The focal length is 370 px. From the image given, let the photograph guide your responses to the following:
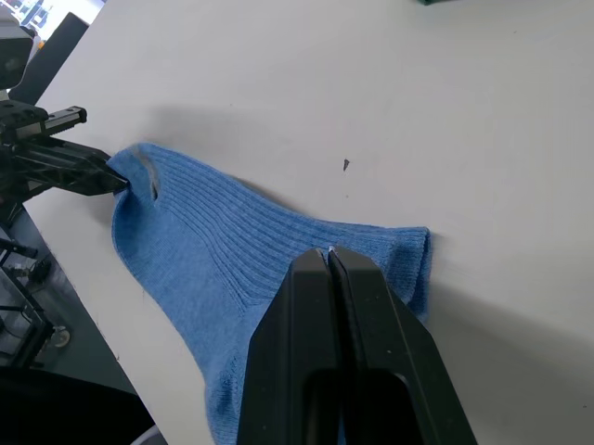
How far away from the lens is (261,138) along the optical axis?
228 millimetres

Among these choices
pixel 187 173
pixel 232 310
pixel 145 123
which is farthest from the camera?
pixel 145 123

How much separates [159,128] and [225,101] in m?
0.075

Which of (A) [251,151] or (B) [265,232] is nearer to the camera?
(B) [265,232]

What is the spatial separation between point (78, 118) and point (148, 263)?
154mm

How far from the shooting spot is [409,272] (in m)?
0.135

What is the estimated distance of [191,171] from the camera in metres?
0.216

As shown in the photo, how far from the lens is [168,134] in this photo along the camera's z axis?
0.965 ft

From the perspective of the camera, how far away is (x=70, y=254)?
0.306 m

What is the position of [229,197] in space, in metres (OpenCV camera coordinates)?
(-0.036, -0.012, 0.194)

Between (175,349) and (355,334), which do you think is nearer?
(355,334)

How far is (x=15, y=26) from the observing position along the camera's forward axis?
0.232 meters

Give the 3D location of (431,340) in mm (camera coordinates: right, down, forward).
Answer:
(24, 21, 64)

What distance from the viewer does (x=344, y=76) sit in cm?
21.1

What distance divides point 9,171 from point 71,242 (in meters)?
0.083

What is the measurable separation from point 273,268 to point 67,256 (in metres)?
0.237

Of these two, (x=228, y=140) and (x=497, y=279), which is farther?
(x=228, y=140)

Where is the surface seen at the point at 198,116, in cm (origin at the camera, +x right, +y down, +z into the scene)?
(-7.6, -8.1, 28.1)

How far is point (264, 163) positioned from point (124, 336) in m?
0.139

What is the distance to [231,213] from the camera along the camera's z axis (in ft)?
0.620

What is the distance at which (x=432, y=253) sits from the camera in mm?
140

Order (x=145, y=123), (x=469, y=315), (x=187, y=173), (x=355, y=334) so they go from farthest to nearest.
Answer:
(x=145, y=123) > (x=187, y=173) > (x=469, y=315) > (x=355, y=334)

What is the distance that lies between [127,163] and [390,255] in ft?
0.660
